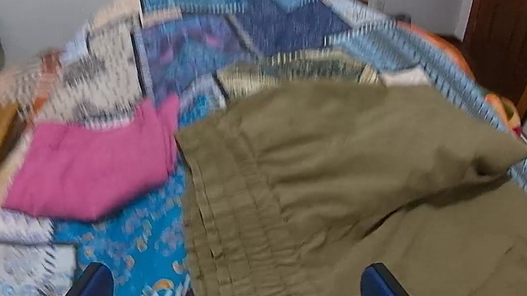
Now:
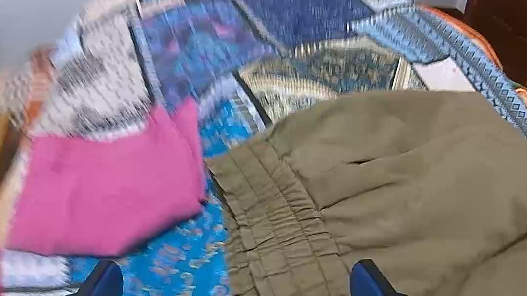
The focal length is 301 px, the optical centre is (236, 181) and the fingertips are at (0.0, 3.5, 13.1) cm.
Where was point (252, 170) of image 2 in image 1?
[208, 135]
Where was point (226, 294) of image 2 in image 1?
[176, 234]
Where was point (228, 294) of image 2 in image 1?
[178, 234]
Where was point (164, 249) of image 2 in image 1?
[135, 212]
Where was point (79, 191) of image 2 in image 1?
[71, 167]
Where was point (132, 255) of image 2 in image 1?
[109, 221]
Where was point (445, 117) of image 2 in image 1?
[390, 102]
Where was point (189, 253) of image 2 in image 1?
[153, 210]
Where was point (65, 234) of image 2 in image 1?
[53, 200]
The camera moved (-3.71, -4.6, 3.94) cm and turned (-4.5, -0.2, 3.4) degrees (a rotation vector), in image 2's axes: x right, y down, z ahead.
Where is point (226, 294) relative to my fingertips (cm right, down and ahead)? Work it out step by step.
Same point in image 1: (176, 234)
Lens distortion: small
Corrected for the turn = (176, 234) rotated by (4.5, 0.2, -3.4) degrees = (180, 213)
Shift in y = 213 - 294 = -81 px
Pixels from centre = 213 - 181 = 32 px
Depth = (focal length * move down - pixels from centre * move ahead) / shift = (301 * (-4.6) - 32 * 3.94) / (-81) = (-1384.6 - 126.08) / (-81) = -1510.68 / (-81) = 18.7 cm
Right of the camera: about -0.6 cm
Down from the camera: about 7.4 cm
From the fingertips = (right, down, depth) - fingertips = (-0.6, 7.4, 18.7) - (0.0, 3.5, 13.1) = (-0.6, 3.9, 5.6) cm
Between the fingers? no
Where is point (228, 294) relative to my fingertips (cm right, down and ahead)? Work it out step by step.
Same point in image 1: (178, 234)
Lens distortion: small
Corrected for the turn = (178, 234) rotated by (4.5, 0.2, -3.4) degrees = (182, 213)
Shift in y = 213 - 294 = -81 px
Pixels from centre = 213 - 181 = 32 px
Depth = (focal length * move down - pixels from centre * move ahead) / shift = (301 * (-4.6) - 32 * 3.94) / (-81) = (-1384.6 - 126.08) / (-81) = -1510.68 / (-81) = 18.7 cm
Right of the camera: about -0.5 cm
Down from the camera: about 7.4 cm
From the fingertips = (right, down, depth) - fingertips = (-0.5, 7.4, 18.7) - (0.0, 3.5, 13.1) = (-0.5, 3.9, 5.6) cm
Between the fingers? no
